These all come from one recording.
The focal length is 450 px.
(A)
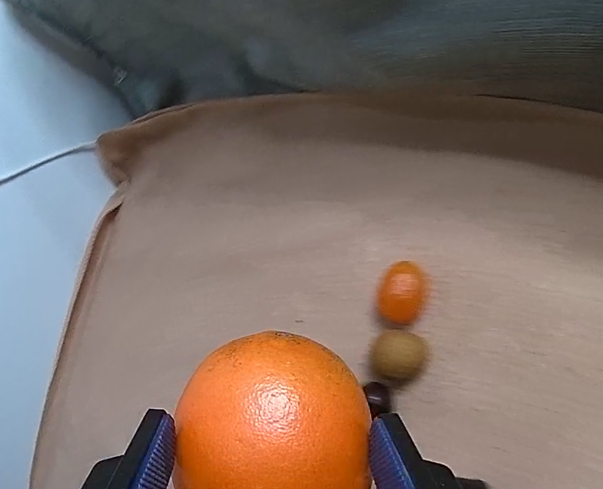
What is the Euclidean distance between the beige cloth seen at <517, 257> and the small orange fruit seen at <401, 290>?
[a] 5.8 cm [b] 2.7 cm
a
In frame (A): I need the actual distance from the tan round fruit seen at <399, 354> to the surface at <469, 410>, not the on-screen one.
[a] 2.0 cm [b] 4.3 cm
b
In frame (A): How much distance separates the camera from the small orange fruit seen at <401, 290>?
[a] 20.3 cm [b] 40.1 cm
a
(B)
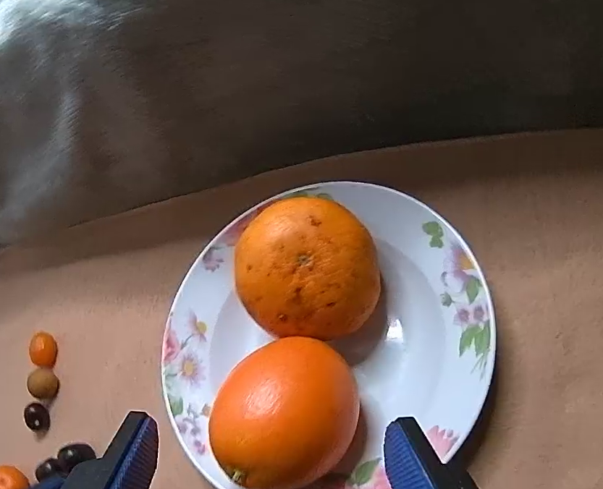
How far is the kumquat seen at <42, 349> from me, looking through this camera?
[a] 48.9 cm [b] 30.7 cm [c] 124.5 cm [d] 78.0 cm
b
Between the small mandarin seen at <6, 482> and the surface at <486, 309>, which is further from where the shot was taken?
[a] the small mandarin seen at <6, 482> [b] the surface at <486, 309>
a
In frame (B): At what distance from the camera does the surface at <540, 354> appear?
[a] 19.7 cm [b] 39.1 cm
a
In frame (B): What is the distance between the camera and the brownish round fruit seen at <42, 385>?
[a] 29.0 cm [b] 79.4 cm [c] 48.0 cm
a
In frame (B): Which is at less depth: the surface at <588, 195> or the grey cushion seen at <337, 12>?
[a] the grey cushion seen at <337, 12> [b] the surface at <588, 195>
a
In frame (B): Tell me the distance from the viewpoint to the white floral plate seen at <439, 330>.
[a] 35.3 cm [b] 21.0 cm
b
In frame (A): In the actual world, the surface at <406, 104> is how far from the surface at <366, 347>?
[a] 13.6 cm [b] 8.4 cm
a
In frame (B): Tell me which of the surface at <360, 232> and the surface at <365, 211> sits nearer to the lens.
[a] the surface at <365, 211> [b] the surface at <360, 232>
b
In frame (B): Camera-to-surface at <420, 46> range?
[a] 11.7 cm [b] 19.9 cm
b
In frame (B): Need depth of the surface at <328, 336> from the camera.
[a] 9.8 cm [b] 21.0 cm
b
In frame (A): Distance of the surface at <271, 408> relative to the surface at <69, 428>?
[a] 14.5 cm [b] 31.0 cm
b
